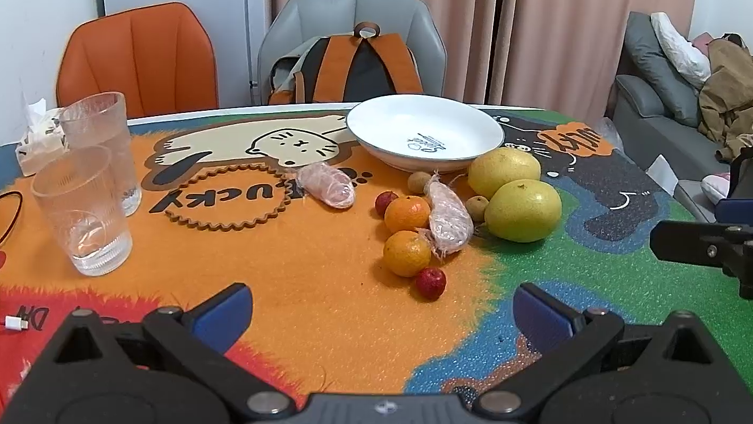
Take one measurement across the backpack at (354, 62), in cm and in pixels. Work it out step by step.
Physical size ≈ 34.9 cm
Edges: (270, 73), (412, 55)
Apparent size = √((412 - 270)² + (73 - 55)²) = 143 px
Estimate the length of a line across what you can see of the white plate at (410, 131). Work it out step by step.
Physical size ≈ 20.1 cm
Edges: (352, 132), (503, 132)
Apparent size = 503 - 352 = 151 px
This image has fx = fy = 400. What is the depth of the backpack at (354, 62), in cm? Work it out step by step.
Depth = focal length × physical size / apparent size = 400 × 34.9 / 143 = 97.6 cm
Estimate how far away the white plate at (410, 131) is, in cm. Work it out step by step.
Depth = focal length × physical size / apparent size = 400 × 20.1 / 151 = 53.2 cm
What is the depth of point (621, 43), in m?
1.871
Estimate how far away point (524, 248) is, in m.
0.379
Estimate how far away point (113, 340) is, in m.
0.069
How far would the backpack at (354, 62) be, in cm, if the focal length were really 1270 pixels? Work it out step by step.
Depth = focal length × physical size / apparent size = 1270 × 34.9 / 143 = 310.0 cm
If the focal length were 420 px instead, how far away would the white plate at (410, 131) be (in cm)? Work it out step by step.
Depth = focal length × physical size / apparent size = 420 × 20.1 / 151 = 55.9 cm
